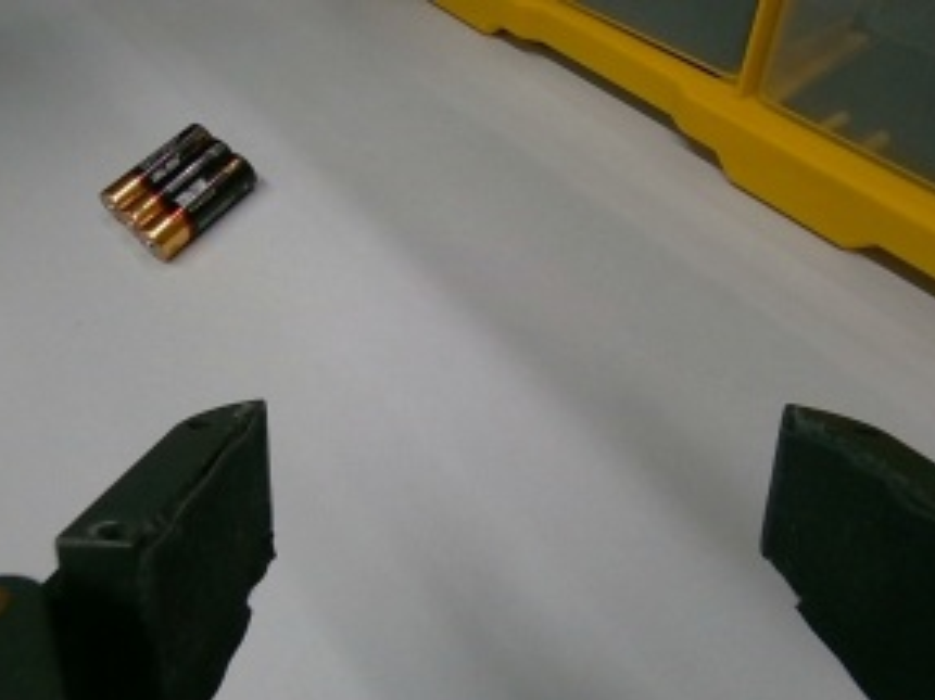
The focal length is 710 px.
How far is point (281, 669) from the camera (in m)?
0.17
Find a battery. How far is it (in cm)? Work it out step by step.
Pixel: (226, 180)
Edges: (151, 247), (246, 163)
Size in pixels = sqrt((246 - 151)^2 + (247 - 163)^2) = 127 px
True size: about 4.8 cm
Depth = focal length * true size / size in pixels = 710 * 4.8 / 127 = 26.8 cm
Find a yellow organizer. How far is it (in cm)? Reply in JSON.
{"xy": [822, 167], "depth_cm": 22.6}
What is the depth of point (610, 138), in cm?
27.7
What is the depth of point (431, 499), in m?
0.20
